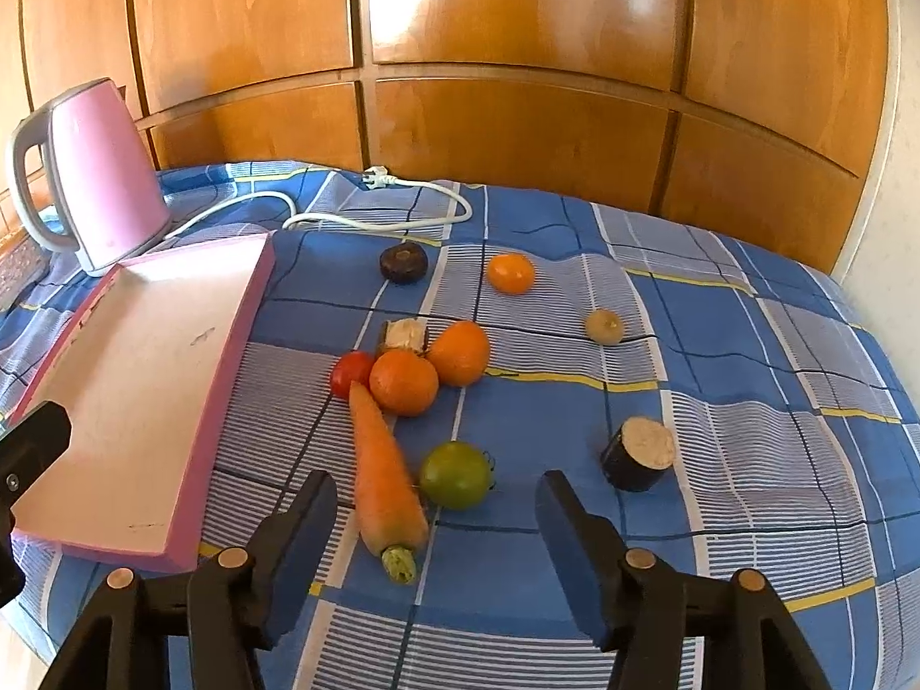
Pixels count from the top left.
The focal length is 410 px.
Query: Would a person facing the camera see the red tomato seen at <353, 367> to the left of the pink kettle?
Result: Yes
Query: If things can only be pushed leftward in the camera's view, which of the pink kettle or the carrot should be pushed to widen the gap between them?
Result: The pink kettle
Query: Assuming identical actual sizes, which would cover fewer pixels: the red tomato seen at <353, 367> or the pink kettle?
Result: The pink kettle
